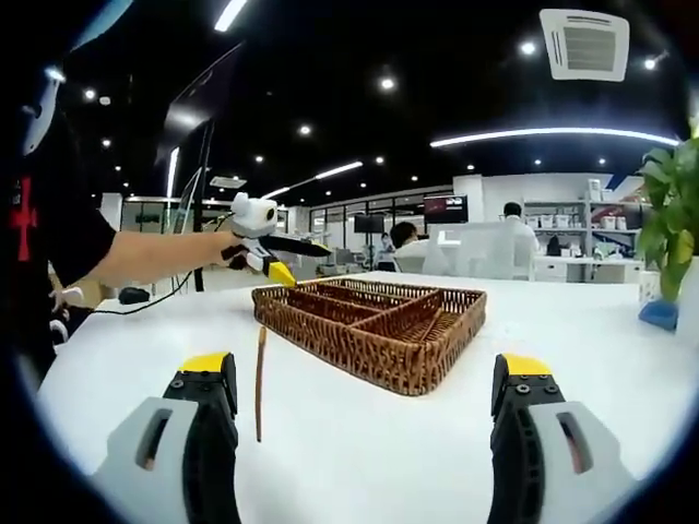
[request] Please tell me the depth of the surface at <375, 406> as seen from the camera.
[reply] About 0.168 m.
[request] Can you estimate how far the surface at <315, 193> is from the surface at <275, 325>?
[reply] About 5.304 m.
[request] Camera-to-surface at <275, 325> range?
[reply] About 0.328 m.
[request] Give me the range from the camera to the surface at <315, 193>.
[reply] About 5.303 m.
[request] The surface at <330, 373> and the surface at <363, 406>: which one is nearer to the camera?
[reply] The surface at <363, 406>.
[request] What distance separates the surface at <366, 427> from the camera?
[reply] About 0.142 m.
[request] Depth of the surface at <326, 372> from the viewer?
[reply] About 0.224 m.
